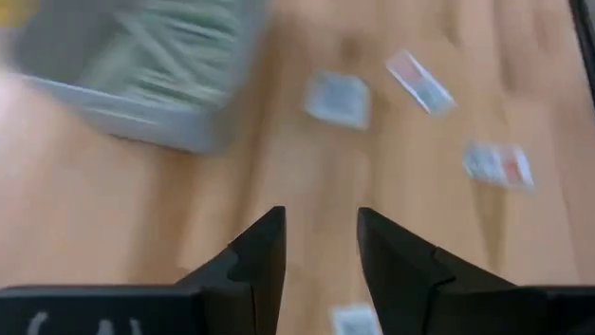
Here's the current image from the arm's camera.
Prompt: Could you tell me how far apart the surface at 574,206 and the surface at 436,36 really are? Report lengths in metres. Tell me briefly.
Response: roughly 0.209 m

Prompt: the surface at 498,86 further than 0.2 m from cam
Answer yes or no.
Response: Yes.

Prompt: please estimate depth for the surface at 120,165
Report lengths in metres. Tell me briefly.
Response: Looks like 0.246 m.

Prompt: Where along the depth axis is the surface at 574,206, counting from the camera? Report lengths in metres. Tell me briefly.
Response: 0.271 m.

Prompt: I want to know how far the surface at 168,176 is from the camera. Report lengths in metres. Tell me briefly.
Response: Somewhere near 0.247 m.

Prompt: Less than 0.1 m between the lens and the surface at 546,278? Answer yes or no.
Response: No.

